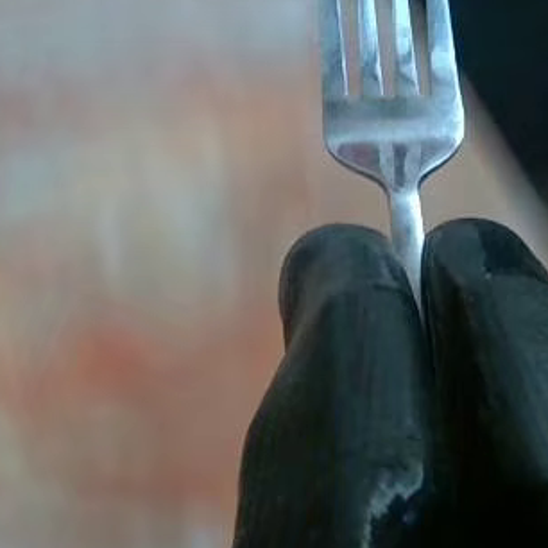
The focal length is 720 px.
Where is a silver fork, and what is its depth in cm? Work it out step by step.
Position in the image: (396, 140)
Opposite edges: (323, 107), (460, 101)
Size in pixels = sqrt((460 - 323)**2 + (107 - 101)**2) = 137 px
Physical size ~ 2.3 cm
Distance = focal length * physical size / size in pixels = 720 * 2.3 / 137 = 12.1 cm
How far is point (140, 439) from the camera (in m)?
0.219
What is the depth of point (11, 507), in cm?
19.9
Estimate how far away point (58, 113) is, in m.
0.409
